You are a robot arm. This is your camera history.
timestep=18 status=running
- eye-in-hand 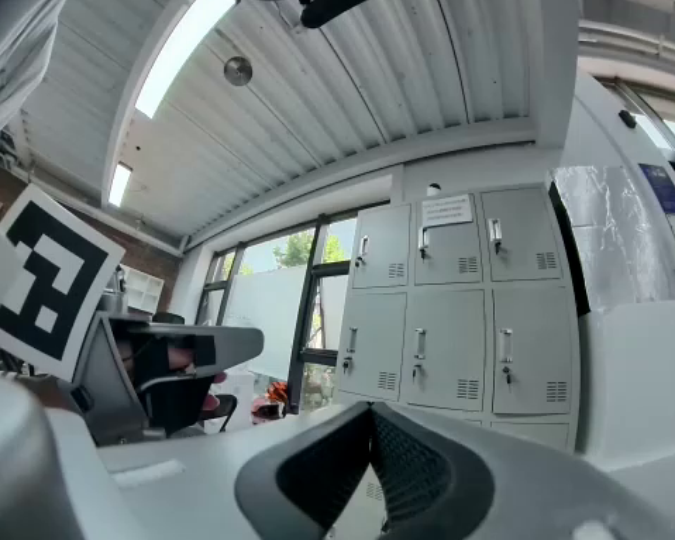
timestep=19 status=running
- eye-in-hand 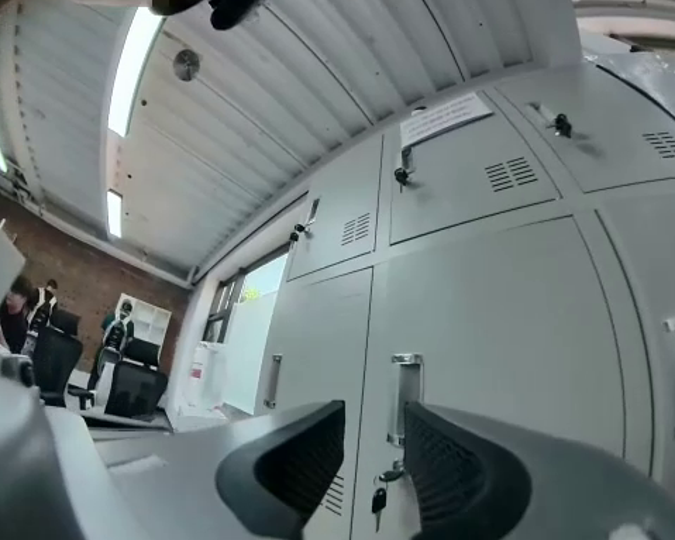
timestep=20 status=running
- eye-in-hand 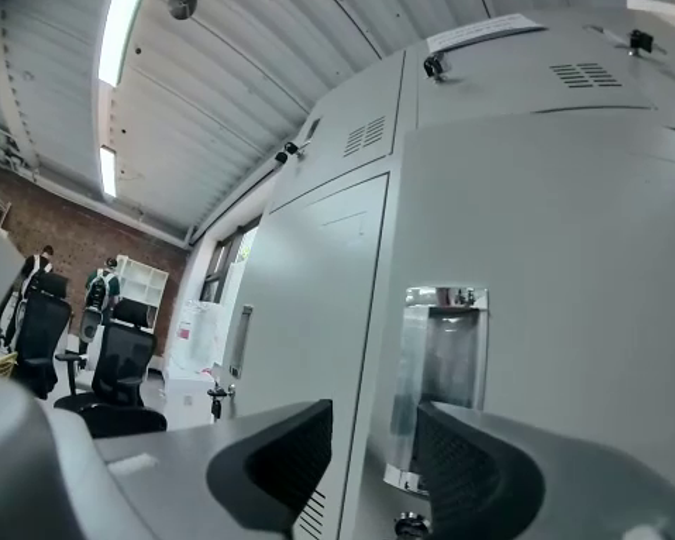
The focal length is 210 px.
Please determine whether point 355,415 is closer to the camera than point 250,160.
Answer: yes
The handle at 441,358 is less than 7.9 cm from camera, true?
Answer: no
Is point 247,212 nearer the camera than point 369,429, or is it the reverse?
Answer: point 369,429
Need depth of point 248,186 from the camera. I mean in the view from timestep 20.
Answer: 235 cm
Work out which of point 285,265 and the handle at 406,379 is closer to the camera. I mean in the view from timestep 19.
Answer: the handle at 406,379
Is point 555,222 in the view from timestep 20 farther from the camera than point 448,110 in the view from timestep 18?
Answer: no
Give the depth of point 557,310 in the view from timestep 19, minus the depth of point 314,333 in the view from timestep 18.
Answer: -190 cm
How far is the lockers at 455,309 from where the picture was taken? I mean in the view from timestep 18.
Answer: 67 cm
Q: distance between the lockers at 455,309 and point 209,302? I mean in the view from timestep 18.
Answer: 394 cm
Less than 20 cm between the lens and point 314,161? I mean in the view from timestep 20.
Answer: no
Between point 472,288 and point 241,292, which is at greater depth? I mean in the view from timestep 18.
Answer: point 241,292
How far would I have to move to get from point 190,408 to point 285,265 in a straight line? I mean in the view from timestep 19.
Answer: 129 cm
